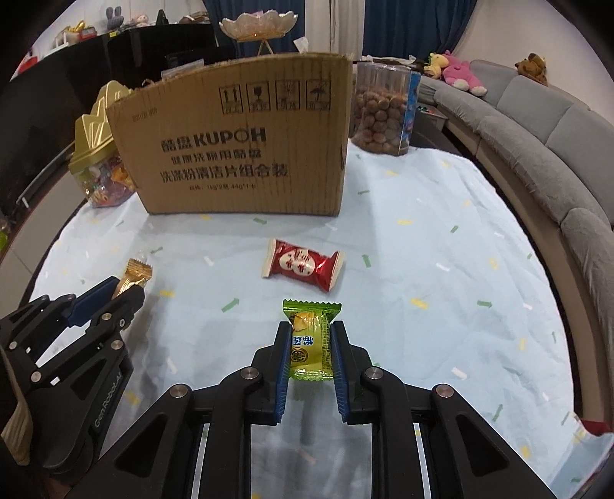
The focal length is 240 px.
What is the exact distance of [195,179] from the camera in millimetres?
200

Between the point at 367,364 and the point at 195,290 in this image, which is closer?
the point at 367,364

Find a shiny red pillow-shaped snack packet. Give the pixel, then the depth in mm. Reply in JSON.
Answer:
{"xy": [303, 264], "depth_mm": 173}

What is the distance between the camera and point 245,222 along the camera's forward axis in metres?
0.227

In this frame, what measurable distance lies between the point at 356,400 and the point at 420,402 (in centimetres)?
2.2

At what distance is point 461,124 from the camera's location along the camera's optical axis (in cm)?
101.7

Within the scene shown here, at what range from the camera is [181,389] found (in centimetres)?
6.1

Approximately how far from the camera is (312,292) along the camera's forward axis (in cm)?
17.7

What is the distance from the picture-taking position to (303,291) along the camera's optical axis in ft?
0.583

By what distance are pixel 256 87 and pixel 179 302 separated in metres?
0.176

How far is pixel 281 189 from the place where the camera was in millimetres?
205

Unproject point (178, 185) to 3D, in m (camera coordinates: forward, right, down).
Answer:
(0.205, -0.136, -0.080)

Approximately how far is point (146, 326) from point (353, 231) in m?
0.204

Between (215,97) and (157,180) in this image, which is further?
(157,180)

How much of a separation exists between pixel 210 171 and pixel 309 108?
10.6 cm

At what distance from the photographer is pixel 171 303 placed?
170mm

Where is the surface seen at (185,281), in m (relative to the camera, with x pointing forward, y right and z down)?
(0.184, -0.108, 0.015)

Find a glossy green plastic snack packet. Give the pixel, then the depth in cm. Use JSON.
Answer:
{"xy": [312, 338], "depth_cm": 10.7}

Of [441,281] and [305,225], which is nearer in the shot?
[441,281]
